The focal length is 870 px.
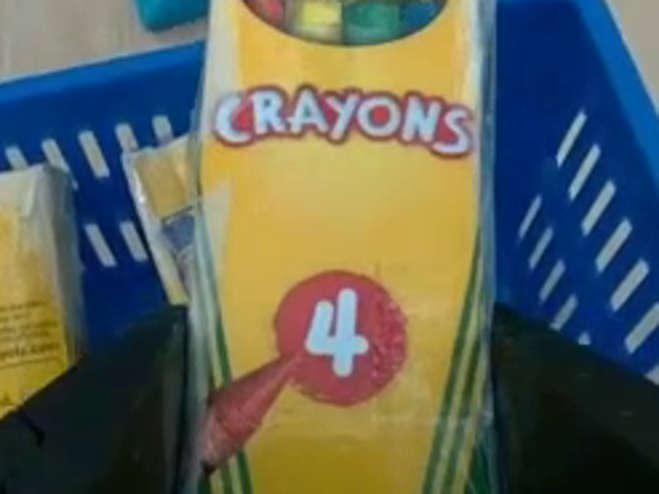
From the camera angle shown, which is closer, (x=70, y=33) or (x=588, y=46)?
(x=588, y=46)

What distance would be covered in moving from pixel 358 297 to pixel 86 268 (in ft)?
0.27

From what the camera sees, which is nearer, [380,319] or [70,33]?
[380,319]

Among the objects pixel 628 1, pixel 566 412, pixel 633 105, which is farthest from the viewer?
pixel 628 1

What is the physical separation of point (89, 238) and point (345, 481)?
0.09 metres

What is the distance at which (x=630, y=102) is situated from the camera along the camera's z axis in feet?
0.42

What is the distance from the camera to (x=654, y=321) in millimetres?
127

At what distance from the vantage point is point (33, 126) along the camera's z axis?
0.15 meters

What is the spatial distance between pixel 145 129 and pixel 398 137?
6.2cm

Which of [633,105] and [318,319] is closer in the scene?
[318,319]

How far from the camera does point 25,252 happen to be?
0.457 ft

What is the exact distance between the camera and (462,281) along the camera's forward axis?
9.8cm

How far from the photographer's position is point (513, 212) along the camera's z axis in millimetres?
164

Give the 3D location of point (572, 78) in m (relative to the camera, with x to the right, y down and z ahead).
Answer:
(0.038, -0.027, 0.141)

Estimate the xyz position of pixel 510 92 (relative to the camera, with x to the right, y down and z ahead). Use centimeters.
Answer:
(3.1, -2.7, 15.0)

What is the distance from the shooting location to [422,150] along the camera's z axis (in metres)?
0.10

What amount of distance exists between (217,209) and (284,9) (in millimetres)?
26

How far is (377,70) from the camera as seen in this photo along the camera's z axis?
102 mm

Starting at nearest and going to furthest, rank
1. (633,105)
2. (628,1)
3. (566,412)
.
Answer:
(566,412) → (633,105) → (628,1)

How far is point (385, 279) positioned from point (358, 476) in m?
0.02

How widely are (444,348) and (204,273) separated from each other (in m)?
0.03

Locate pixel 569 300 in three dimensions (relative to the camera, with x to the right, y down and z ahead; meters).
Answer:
(0.040, 0.009, 0.152)

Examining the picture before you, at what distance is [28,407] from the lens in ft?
0.24
